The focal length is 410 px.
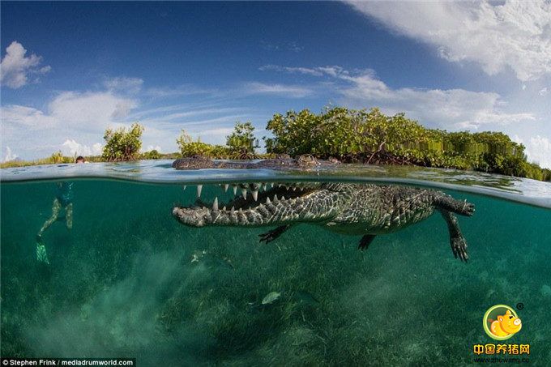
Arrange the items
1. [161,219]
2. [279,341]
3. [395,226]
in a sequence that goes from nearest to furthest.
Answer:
[395,226] < [279,341] < [161,219]

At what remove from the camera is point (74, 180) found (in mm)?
15477

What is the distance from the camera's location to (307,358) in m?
9.51

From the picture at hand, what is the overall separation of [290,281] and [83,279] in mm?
7288

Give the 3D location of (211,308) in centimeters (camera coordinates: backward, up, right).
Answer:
(-1084, -330, -168)

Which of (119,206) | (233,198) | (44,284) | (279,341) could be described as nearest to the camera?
(233,198)

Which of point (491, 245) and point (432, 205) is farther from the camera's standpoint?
point (491, 245)

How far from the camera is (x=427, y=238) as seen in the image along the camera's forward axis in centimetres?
2088

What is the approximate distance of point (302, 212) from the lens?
5.39 metres

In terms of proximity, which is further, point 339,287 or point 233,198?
point 339,287

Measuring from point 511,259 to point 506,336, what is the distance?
12.4 meters

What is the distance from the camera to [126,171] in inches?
513

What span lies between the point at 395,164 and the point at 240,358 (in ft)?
25.9

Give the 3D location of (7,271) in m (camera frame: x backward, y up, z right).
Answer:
(-16.80, -3.62, -10.96)

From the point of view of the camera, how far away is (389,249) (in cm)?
1628

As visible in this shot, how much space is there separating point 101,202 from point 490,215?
24.9 metres

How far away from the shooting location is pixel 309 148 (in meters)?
12.9

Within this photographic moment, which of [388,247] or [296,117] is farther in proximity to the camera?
[388,247]

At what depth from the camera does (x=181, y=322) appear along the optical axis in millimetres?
10547

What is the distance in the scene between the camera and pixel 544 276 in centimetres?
2136

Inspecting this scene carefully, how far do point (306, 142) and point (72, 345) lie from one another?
28.7ft

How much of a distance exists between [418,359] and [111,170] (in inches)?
416

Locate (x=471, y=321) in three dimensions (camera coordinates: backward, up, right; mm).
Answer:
(-11852, -3979, 5677)
